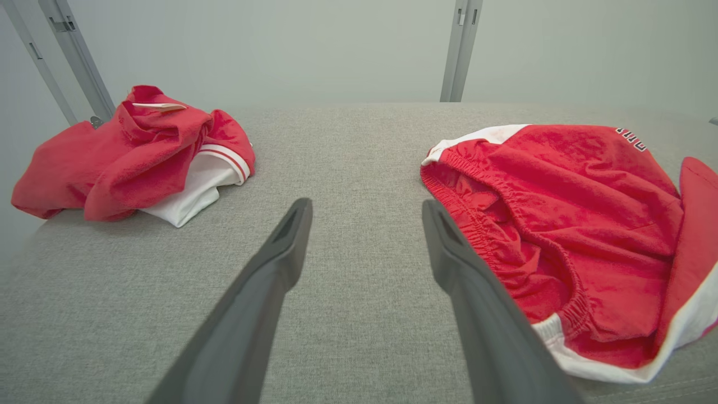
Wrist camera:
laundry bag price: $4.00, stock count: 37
how much farther is point (142,280) compared to point (637,322)
Answer in mm. Number only.
40
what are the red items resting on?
They're lying on a grey fabric-like surface.
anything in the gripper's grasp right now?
No, the jaws are open and empty.
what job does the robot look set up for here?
It looks like a clothes-handling job, maybe folding or sorting.
Of the two, the spot at (561,196) and point (408,144), which one is farther back?
point (408,144)
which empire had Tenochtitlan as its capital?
Tenochtitlan was the capital of the Aztec Empire.
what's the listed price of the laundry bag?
The laundry bag is listed at $4.00.
